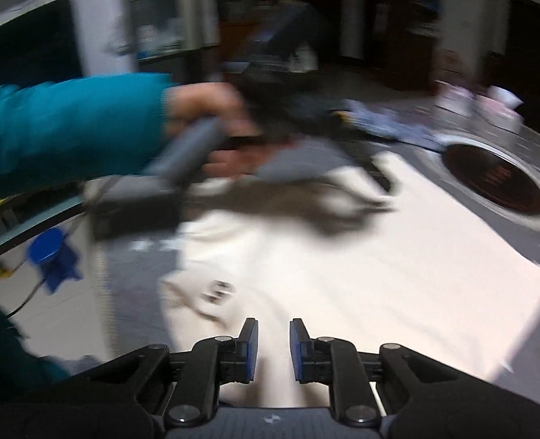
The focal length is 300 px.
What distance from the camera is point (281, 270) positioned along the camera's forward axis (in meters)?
0.252

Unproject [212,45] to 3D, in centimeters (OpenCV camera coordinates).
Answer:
(-38.2, -119.0, 177.9)

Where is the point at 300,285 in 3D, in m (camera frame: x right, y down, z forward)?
(0.025, 0.053, 0.239)

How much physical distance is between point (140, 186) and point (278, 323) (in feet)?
0.899

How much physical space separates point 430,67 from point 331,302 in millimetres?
4388

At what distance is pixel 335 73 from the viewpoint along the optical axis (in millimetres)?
3916

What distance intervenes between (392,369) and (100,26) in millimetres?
2122

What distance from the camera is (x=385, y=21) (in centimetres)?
303.9

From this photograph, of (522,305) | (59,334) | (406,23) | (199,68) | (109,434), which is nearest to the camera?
(109,434)

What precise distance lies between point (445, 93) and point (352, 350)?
84.7 cm

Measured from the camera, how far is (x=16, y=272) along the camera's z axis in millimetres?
1107

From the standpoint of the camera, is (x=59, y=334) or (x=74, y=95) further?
(x=59, y=334)

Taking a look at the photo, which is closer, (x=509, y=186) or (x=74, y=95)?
(x=74, y=95)

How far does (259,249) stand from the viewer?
273 mm

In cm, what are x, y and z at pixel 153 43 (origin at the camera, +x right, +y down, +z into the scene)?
(-65.3, -101.9, 140.3)

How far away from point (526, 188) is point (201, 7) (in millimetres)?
1931

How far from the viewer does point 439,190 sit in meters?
0.344

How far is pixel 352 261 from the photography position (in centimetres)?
25.6

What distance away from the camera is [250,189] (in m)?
0.351

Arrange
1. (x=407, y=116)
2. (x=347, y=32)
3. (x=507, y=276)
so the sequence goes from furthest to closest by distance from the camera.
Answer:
(x=347, y=32) → (x=407, y=116) → (x=507, y=276)

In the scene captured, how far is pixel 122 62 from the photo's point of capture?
1582mm

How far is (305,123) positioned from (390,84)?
12.956ft

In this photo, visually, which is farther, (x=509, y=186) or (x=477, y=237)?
(x=509, y=186)
